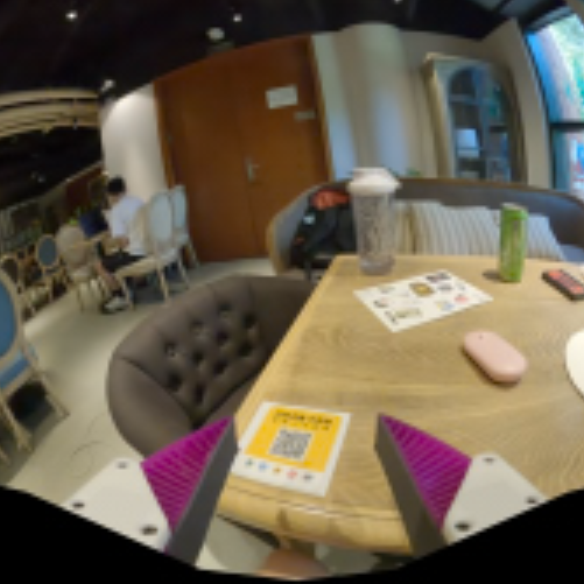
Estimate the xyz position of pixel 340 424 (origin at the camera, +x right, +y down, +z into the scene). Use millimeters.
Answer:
(48, 131, 281)

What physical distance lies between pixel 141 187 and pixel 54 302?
77.31 inches

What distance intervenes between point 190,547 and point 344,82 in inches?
128.24

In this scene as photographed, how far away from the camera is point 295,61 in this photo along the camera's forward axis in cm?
251.2

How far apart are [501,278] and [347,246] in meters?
0.805

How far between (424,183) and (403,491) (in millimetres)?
1640

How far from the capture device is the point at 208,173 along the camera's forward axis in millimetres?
3107

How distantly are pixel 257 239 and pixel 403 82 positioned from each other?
230.2cm

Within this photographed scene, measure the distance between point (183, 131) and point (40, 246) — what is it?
2468 millimetres

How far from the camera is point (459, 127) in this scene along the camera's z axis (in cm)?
203.4

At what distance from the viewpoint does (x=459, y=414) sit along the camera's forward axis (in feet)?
0.848

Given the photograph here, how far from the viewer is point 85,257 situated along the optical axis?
2452mm

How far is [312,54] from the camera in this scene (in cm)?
236.2

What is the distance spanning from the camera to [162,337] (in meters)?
0.621

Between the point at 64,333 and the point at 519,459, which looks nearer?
the point at 519,459

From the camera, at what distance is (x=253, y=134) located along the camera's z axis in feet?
9.462

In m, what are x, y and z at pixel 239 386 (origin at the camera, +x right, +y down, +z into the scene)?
(-0.134, 0.237, 0.742)

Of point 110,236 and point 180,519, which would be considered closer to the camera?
point 180,519

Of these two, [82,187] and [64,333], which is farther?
[82,187]

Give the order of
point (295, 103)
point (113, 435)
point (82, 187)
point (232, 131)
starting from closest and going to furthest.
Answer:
point (113, 435), point (295, 103), point (232, 131), point (82, 187)

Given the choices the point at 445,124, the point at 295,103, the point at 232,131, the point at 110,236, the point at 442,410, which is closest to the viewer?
the point at 442,410

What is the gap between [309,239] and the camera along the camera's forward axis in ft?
4.431

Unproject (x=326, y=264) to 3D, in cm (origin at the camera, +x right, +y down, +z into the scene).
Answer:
(14.8, -12.0, 129.1)
